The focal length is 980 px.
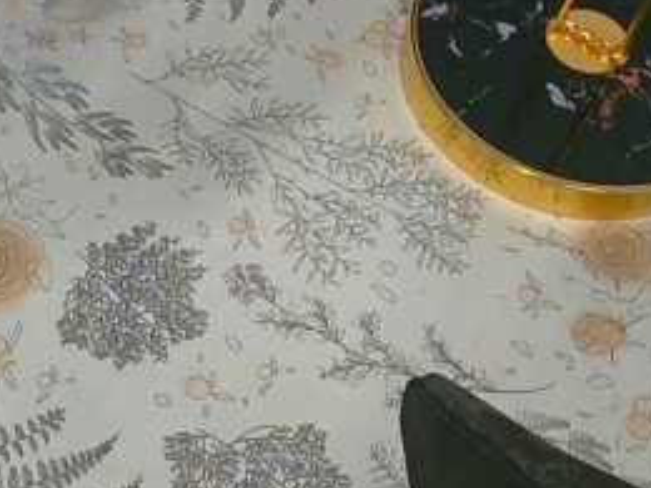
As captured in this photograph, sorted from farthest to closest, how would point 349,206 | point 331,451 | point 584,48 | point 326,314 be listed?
1. point 584,48
2. point 349,206
3. point 326,314
4. point 331,451

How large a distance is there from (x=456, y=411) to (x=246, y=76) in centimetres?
32.9

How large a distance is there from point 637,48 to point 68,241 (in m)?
0.255

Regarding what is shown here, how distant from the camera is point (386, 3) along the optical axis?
0.468 metres

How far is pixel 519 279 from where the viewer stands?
402 mm

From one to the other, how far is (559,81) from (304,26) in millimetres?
115

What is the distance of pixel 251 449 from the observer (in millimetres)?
353

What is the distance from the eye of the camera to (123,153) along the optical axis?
1.346 feet

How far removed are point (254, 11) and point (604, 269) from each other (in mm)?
192

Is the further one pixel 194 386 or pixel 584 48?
pixel 584 48

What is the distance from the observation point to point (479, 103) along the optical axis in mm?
418

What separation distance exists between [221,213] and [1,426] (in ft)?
0.402

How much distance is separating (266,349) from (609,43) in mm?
199

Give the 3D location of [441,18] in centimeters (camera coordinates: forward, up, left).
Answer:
(43.9, 9.8, -4.9)

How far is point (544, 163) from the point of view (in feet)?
1.333

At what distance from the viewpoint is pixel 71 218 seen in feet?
1.283

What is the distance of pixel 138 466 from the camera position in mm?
344

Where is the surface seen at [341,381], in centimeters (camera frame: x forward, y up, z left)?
(37.0, -5.2, -0.5)

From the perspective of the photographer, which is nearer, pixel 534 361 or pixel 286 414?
pixel 286 414

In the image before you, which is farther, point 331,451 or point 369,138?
point 369,138

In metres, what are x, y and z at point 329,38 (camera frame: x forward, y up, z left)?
(0.453, 0.093, -0.001)

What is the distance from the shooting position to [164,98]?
426 mm

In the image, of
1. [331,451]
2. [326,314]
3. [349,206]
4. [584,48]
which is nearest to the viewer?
[331,451]
